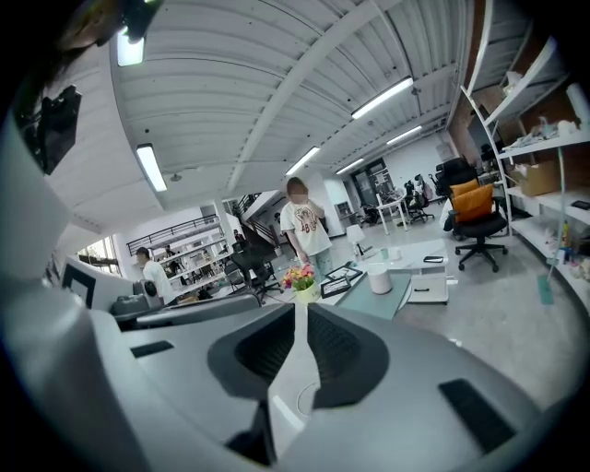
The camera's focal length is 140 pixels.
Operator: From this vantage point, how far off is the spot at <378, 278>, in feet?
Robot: 1.5 feet
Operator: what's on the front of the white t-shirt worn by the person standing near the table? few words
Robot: dark printed lettering or graphic
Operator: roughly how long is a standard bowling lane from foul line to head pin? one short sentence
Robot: It's about 60 feet, or roughly 18.3 m.
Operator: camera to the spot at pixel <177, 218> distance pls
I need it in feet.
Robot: 17.3 feet
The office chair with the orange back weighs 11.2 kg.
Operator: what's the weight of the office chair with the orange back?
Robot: 11.2 kg
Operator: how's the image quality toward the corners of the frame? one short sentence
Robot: The corners go black and the view is strongly warped, like a fisheye lens.
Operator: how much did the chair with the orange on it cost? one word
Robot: Unknown
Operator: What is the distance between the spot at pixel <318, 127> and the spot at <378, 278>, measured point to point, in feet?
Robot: 11.3 feet
